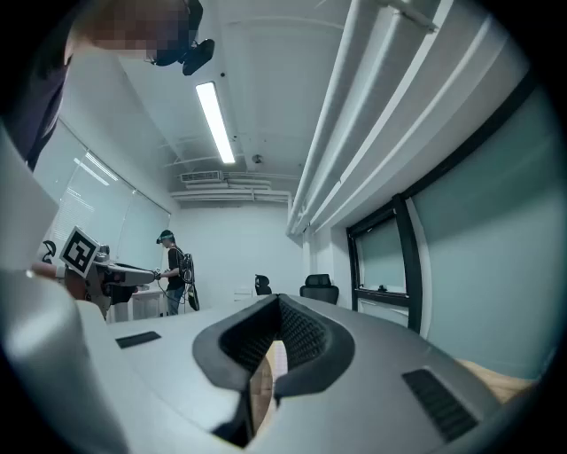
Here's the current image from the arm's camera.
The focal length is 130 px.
What's the depth of the spot at pixel (x=325, y=230) in this frame?
Seen from the camera, the spot at pixel (x=325, y=230) lies at a depth of 2.04 meters.
Which is closest to the camera between the spot at pixel (x=353, y=171) and the spot at pixel (x=232, y=199)?
Out of the spot at pixel (x=353, y=171) and the spot at pixel (x=232, y=199), closest to the camera is the spot at pixel (x=353, y=171).
The spot at pixel (x=377, y=236) and the spot at pixel (x=314, y=235): which is further from the camera?
Out of the spot at pixel (x=377, y=236) and the spot at pixel (x=314, y=235), the one further from the camera is the spot at pixel (x=314, y=235).
Give the 3D distance separating the spot at pixel (x=232, y=199) and the spot at pixel (x=314, y=235).
distance from the spot at pixel (x=232, y=199) to the spot at pixel (x=314, y=235) is roughly 2.06 meters
How far is it from the spot at pixel (x=310, y=114) over to the spot at pixel (x=353, y=171)?
In the real scene, the spot at pixel (x=310, y=114) and the spot at pixel (x=353, y=171) are separated by 1.34 meters, point to point.
